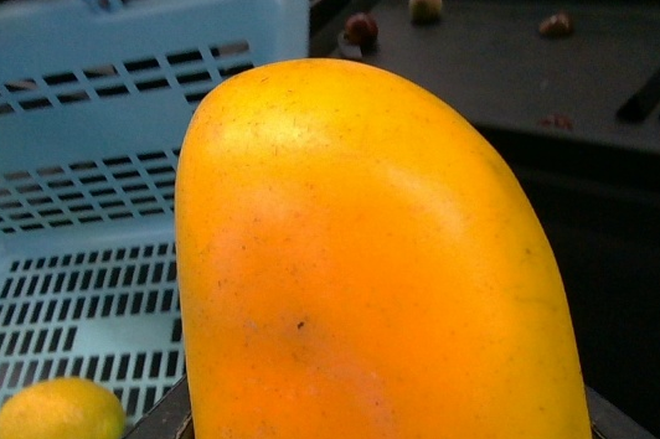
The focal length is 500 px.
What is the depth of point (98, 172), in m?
0.396
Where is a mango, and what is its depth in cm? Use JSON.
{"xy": [379, 299], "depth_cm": 6.2}
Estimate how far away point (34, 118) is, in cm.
35.5
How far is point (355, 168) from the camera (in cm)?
6.5
